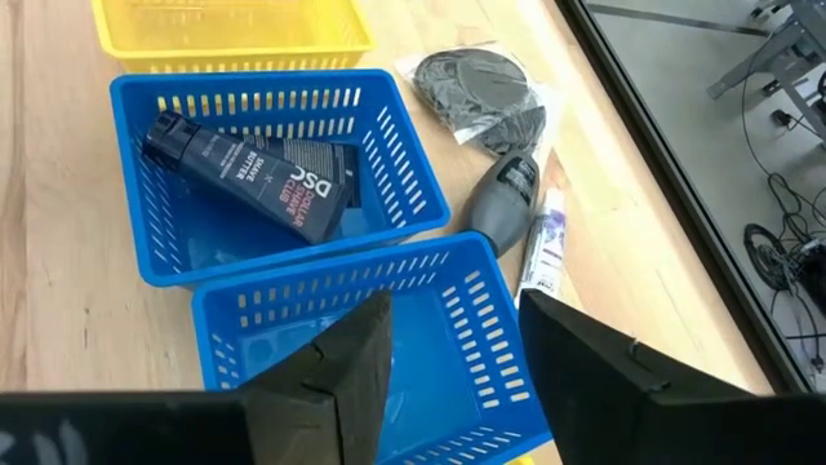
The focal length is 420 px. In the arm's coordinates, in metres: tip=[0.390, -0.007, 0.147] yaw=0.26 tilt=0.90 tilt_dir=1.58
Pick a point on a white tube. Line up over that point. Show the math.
White tube: pixel (540, 278)
Spot straight below the gripper: (354, 392)
Error right in the picture ≈ 0.127 m
Error up in the picture ≈ 0.082 m
Picture right, in the arm's axes = (cos(yaw), sin(yaw)) = (cos(0.26), sin(0.26)) = (0.966, 0.257)
Picture up, in the arm's axes = (-sin(yaw), cos(yaw)) = (-0.257, 0.966)
Move = error right × picture right + error up × picture up = 0.127 × (0.966, 0.257) + 0.082 × (-0.257, 0.966) = (0.102, 0.112) m
New position = tip + move = (0.390, -0.007) + (0.102, 0.112) = (0.492, 0.105) m
Distance to move = √(0.102² + 0.112²) = 0.151 m
Lined up before moving (within 0.02 m)? 0.151 ≥ 0.02, so no
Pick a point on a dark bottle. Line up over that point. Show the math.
Dark bottle: pixel (208, 155)
Spot straight below the gripper: (354, 392)
Error right in the picture ≈ -0.091 m
Error up in the picture ≈ 0.098 m
Picture right, in the arm's axes = (cos(yaw), sin(yaw)) = (cos(0.26), sin(0.26)) = (0.966, 0.257)
Picture up, in the arm's axes = (-sin(yaw), cos(yaw)) = (-0.257, 0.966)
Move = error right × picture right + error up × picture up = -0.091 × (0.966, 0.257) + 0.098 × (-0.257, 0.966) = (-0.113, 0.071) m
New position = tip + move = (0.390, -0.007) + (-0.113, 0.071) = (0.277, 0.064) m
Distance to move = √((-0.113)² + 0.071²) = 0.133 m
Lined up before moving (within 0.02 m)? 0.133 ≥ 0.02, so no
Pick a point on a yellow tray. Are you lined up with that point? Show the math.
Yellow tray: pixel (168, 36)
Spot straight below the gripper: (354, 392)
Error right in the picture ≈ -0.149 m
Error up in the picture ≈ 0.221 m
Picture right, in the arm's axes = (cos(yaw), sin(yaw)) = (cos(0.26), sin(0.26)) = (0.966, 0.257)
Picture up, in the arm's axes = (-sin(yaw), cos(yaw)) = (-0.257, 0.966)
Move = error right × picture right + error up × picture up = -0.149 × (0.966, 0.257) + 0.221 × (-0.257, 0.966) = (-0.201, 0.175) m
New position = tip + move = (0.390, -0.007) + (-0.201, 0.175) = (0.189, 0.168) m
Distance to move = √((-0.201)² + 0.175²) = 0.267 m
Lined up (within 0.02 m)? 0.267 ≥ 0.02, so no
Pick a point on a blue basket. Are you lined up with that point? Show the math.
Blue basket: pixel (204, 239)
Spot straight below the gripper: (354, 392)
Error right in the picture ≈ -0.094 m
Error up in the picture ≈ 0.076 m
Picture right, in the arm's axes = (cos(yaw), sin(yaw)) = (cos(0.26), sin(0.26)) = (0.966, 0.257)
Picture up, in the arm's axes = (-sin(yaw), cos(yaw)) = (-0.257, 0.966)
Move = error right × picture right + error up × picture up = -0.094 × (0.966, 0.257) + 0.076 × (-0.257, 0.966) = (-0.110, 0.049) m
New position = tip + move = (0.390, -0.007) + (-0.110, 0.049) = (0.280, 0.042) m
Distance to move = √((-0.110)² + 0.049²) = 0.120 m
Lined up (within 0.02 m)? 0.120 ≥ 0.02, so no
